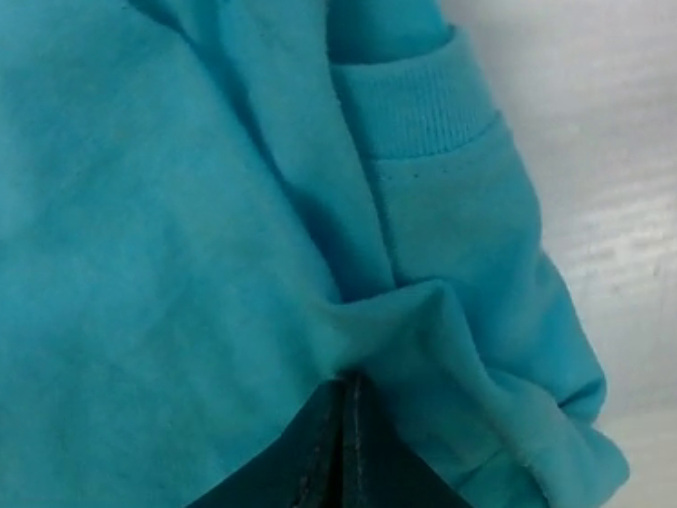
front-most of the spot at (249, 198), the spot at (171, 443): the spot at (249, 198)
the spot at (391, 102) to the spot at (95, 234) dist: 6.4cm
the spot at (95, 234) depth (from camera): 14.5cm
